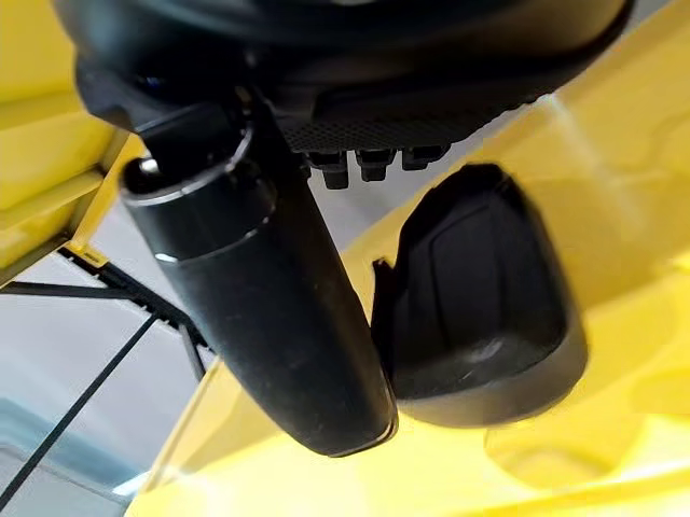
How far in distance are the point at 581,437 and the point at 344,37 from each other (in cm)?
19.7

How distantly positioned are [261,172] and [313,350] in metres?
0.037

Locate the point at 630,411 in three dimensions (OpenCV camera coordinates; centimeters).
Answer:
(13.3, 6.7, 14.9)

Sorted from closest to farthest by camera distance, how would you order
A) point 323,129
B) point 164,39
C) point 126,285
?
point 164,39, point 323,129, point 126,285

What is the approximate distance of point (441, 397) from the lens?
0.180 metres

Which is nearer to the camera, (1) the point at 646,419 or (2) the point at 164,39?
(2) the point at 164,39

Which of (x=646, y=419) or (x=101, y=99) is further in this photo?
(x=646, y=419)

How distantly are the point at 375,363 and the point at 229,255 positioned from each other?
4.6cm

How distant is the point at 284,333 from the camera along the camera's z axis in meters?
0.064

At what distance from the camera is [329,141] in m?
0.074

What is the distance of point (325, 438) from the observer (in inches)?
3.11

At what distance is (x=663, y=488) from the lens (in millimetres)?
124

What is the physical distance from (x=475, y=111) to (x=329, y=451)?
86mm

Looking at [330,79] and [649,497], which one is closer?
[330,79]

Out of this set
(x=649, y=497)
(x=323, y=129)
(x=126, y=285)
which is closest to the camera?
(x=323, y=129)

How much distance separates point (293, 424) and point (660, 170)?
0.933 ft

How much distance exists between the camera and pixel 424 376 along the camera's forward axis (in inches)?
7.39

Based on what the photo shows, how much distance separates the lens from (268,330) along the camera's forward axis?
6.3 cm

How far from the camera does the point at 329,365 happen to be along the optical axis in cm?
7.0

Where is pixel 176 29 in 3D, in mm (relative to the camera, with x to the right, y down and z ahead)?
(-23, -32, 44)

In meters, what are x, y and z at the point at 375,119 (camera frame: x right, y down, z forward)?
(0.006, -0.030, 0.064)

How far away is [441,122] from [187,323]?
32.61 inches

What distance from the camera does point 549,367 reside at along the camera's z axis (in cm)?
16.3
